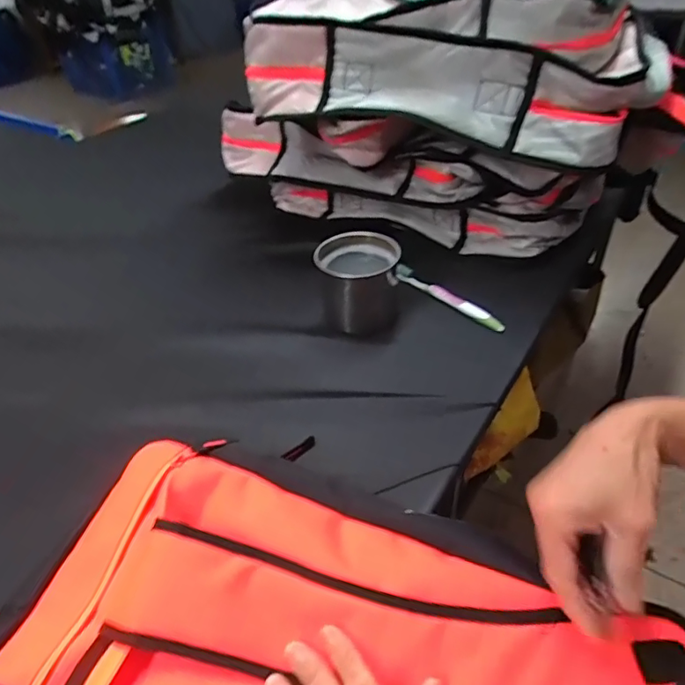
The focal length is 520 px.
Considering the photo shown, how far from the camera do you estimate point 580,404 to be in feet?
4.836

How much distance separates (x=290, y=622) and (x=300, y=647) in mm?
17

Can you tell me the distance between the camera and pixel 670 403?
0.350 meters

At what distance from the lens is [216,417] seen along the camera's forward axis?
55.4 cm

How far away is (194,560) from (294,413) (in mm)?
204

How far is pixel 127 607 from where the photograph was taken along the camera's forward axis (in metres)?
0.355

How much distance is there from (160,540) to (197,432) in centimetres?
17.3

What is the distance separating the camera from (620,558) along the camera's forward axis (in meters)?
0.328

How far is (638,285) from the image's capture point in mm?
1803

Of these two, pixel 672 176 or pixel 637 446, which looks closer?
pixel 637 446

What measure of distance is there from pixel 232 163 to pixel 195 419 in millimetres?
539

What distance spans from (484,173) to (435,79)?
0.458 ft

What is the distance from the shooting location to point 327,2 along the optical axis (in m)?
0.945

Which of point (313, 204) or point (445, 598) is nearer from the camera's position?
point (445, 598)

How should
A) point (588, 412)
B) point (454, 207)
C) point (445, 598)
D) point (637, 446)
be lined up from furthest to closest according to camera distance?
1. point (588, 412)
2. point (454, 207)
3. point (445, 598)
4. point (637, 446)

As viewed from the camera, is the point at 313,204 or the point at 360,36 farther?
the point at 313,204

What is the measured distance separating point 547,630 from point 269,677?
19.3 cm

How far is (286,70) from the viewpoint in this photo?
68.5 cm

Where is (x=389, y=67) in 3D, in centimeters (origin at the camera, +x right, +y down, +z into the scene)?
(6.1, -35.5, 66.4)

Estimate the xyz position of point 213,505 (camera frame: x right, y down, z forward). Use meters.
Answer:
(-0.104, 0.131, 0.414)

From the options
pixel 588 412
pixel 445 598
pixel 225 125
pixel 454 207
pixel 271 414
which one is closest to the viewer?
pixel 445 598

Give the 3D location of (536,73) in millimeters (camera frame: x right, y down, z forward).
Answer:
(230, -319, 611)

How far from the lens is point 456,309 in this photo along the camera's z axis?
2.222ft
